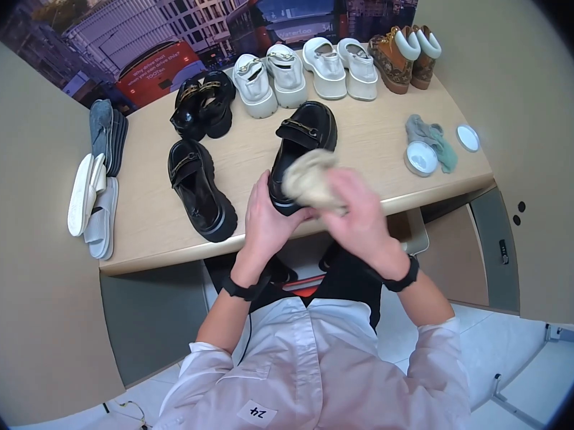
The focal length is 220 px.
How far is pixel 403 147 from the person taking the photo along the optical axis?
46.0 cm

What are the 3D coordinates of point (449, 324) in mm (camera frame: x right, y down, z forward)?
(298, 194, 282)

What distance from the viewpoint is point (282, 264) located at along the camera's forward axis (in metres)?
1.067

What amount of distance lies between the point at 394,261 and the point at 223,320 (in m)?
0.309

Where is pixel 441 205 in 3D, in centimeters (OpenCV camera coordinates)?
(64.8, -4.2, 76.3)

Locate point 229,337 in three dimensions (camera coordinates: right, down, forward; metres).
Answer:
(-0.107, 0.233, 0.365)

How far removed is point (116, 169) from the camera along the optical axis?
536 mm

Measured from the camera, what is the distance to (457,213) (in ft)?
2.397

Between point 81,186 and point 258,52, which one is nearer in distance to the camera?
point 81,186

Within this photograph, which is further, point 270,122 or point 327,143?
point 270,122

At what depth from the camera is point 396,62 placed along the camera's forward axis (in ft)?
1.368

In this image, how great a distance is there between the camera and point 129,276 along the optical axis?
0.500 metres

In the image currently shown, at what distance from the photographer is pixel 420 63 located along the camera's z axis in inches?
16.47

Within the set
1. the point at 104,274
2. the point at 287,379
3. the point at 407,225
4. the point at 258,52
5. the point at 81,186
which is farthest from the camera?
the point at 407,225

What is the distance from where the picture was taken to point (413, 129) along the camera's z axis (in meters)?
0.448

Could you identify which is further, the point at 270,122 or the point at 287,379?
the point at 270,122

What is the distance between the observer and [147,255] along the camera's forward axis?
18.85 inches

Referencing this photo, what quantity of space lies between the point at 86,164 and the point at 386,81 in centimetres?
89.0

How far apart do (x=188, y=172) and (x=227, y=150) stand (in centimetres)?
13.8

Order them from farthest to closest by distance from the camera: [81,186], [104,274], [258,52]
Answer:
[258,52]
[104,274]
[81,186]

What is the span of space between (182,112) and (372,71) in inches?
18.64

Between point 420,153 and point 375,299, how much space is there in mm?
397

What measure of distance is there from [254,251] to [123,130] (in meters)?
0.647
